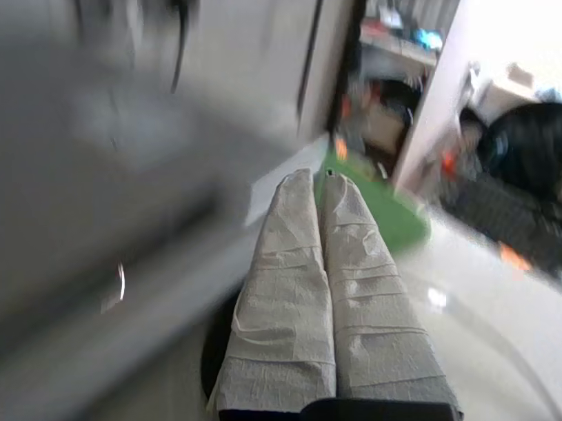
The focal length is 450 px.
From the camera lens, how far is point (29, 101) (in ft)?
1.045

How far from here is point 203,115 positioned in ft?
1.107

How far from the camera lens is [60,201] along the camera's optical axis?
240 mm

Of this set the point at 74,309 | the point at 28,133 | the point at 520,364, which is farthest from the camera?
the point at 520,364

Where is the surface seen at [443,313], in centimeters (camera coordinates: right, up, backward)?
(22.0, -14.0, -60.3)

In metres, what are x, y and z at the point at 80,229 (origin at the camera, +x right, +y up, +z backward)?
(-0.105, -0.010, -0.228)

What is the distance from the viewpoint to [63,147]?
280 mm

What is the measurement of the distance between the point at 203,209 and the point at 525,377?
494 mm

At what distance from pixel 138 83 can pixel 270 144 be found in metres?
0.130

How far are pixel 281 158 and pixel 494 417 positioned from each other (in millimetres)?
406

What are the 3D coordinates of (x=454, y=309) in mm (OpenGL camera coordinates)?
(238, -137, -612)

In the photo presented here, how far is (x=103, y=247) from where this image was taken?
22.4 cm

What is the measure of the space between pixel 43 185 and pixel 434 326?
1.650 ft

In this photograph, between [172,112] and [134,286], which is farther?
[172,112]

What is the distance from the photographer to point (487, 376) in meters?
0.537

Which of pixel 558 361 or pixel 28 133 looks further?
pixel 558 361

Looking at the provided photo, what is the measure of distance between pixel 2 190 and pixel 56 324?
0.298ft

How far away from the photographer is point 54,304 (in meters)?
0.202

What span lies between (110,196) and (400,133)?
1.258m

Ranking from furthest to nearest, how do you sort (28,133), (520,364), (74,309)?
1. (520,364)
2. (28,133)
3. (74,309)

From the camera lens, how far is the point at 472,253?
708 millimetres

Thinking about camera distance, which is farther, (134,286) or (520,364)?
(520,364)

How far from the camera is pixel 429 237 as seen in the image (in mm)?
724
